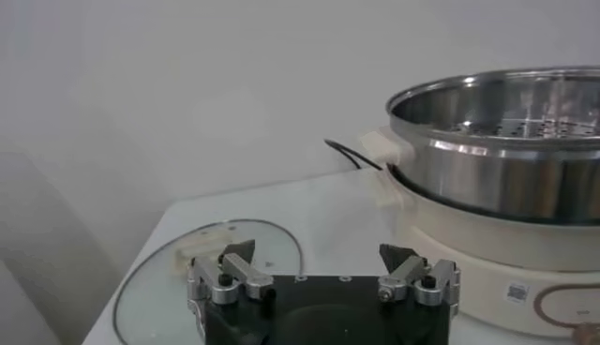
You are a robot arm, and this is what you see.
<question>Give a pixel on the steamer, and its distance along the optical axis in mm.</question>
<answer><487, 234>, 281 mm</answer>
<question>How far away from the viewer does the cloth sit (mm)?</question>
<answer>not in view</answer>
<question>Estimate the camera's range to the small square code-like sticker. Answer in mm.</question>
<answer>290 mm</answer>
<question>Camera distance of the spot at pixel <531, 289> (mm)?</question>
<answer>282 mm</answer>
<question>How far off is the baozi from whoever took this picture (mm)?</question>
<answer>not in this picture</answer>
